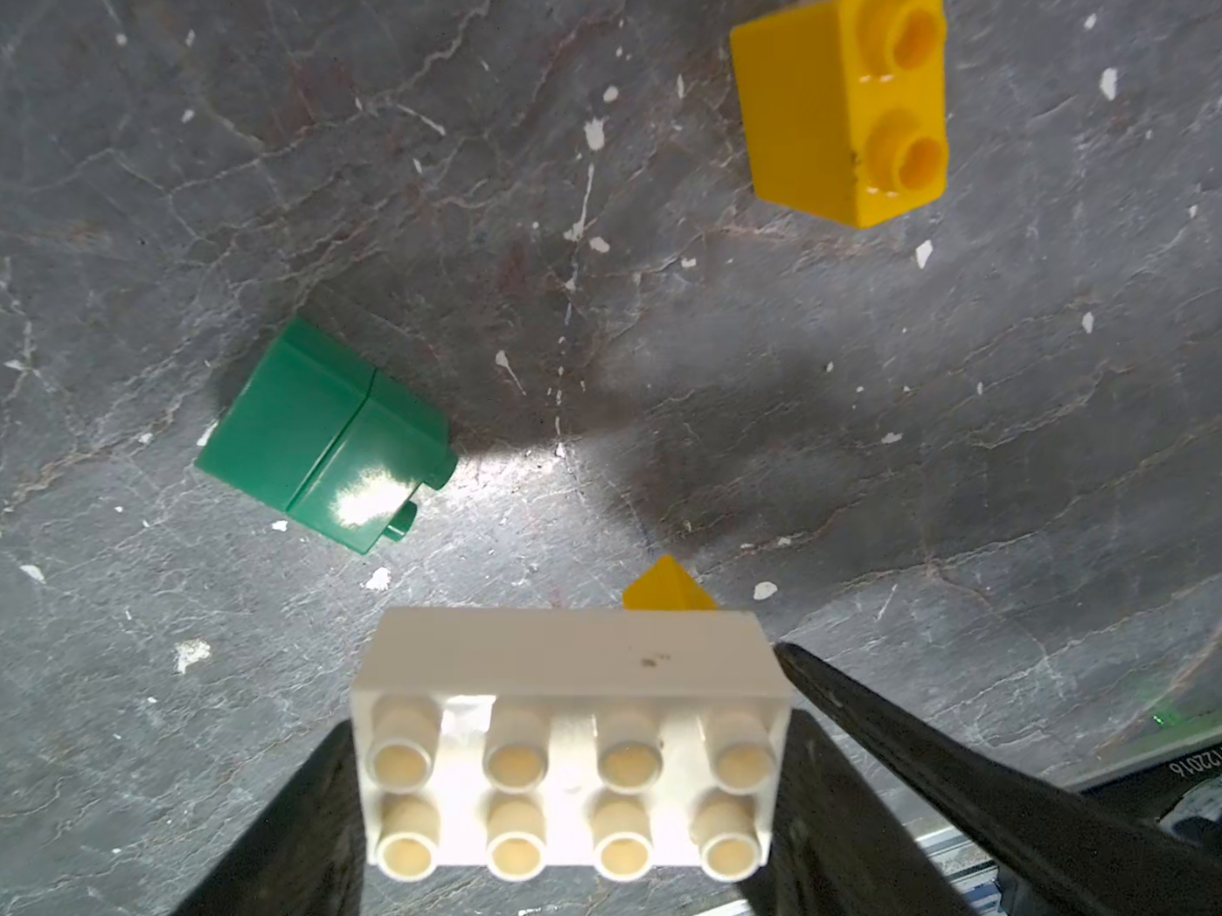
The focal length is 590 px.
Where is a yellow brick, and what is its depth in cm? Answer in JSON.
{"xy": [837, 62], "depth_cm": 8.5}
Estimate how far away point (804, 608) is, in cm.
18.4
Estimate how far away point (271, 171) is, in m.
0.110
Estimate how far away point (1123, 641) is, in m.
0.221
